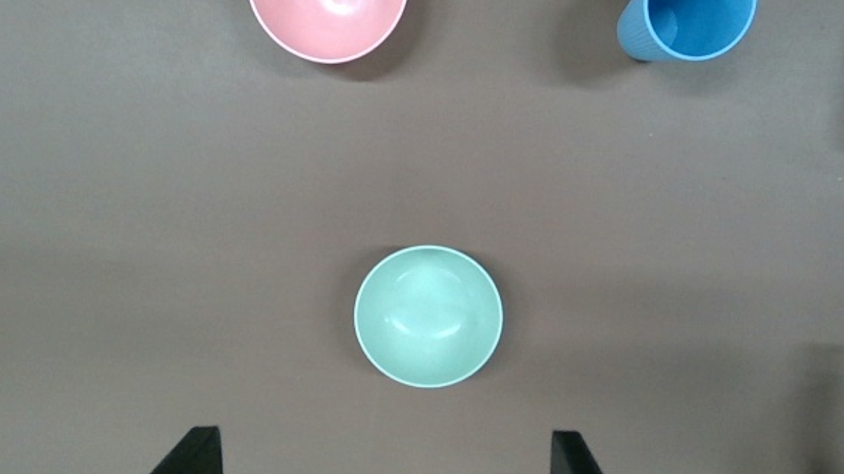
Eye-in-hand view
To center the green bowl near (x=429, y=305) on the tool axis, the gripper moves 16 mm to the right and 49 mm down.
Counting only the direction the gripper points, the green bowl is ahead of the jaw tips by 380 mm.
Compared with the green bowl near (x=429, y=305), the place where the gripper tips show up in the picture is lower.
